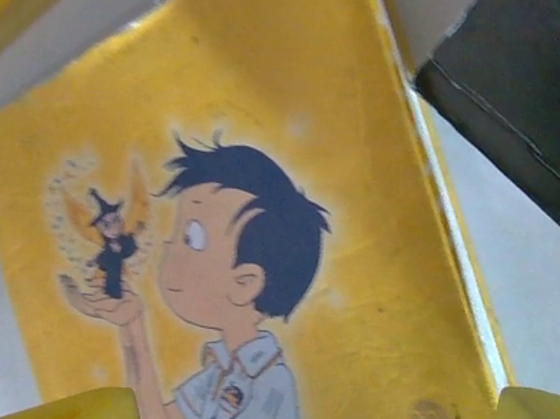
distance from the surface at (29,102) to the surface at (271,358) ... 0.10 m
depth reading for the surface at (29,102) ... 0.16 m
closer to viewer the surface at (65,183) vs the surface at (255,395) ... The surface at (255,395)
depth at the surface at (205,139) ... 0.13 m
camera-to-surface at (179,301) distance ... 0.15 m
